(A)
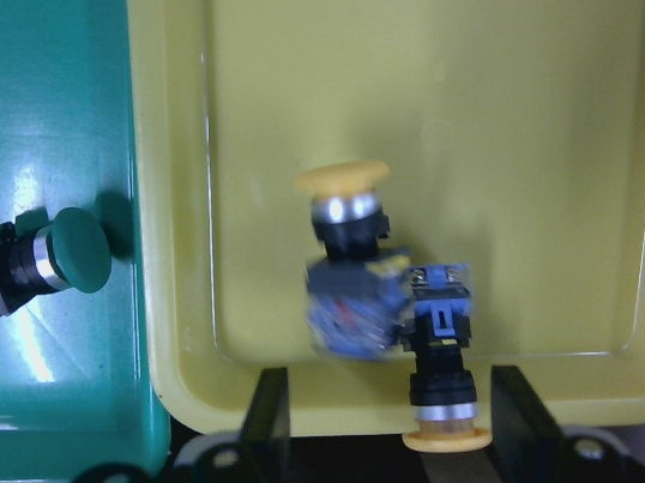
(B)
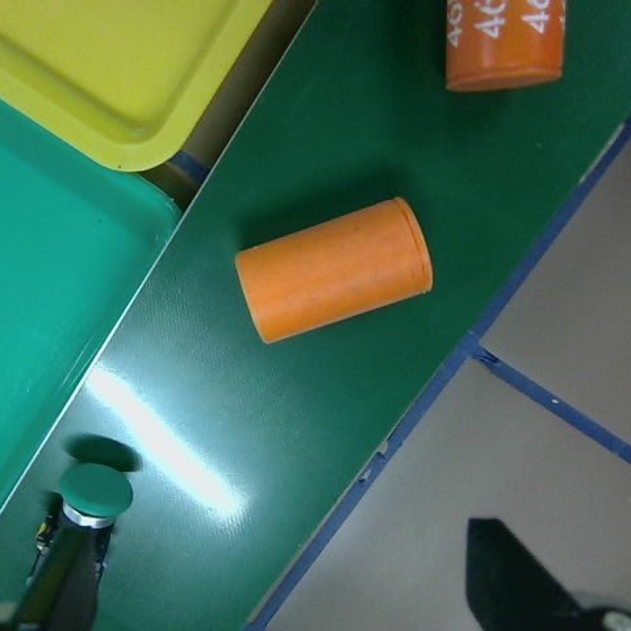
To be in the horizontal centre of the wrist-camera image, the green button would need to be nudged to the right.
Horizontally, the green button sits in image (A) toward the left.
